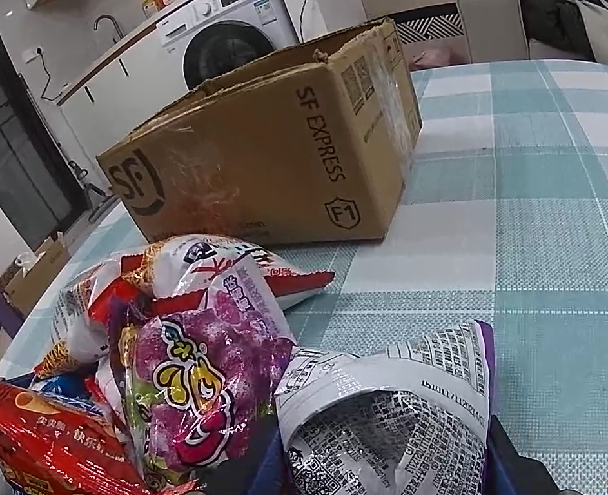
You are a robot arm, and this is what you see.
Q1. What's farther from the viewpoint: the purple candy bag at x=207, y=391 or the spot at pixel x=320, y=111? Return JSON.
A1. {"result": "spot at pixel x=320, y=111"}

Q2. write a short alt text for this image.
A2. a pile of colorful snack packets on a checkered tablecloth in front of an open cardboard box.

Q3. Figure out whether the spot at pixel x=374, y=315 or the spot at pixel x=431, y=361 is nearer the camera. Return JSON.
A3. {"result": "spot at pixel x=431, y=361"}

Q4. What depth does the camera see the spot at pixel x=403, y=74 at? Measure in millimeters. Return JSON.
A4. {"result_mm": 281}

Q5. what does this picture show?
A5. it shows several shiny snack packages and an open sf express cardboard box on a teal and white checkered tablecloth, with a front-loading washing machine in the background.

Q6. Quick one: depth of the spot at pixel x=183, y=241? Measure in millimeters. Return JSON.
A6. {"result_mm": 204}

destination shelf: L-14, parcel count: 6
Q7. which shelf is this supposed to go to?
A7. shelf L-14

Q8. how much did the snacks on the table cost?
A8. can't tell from the photo

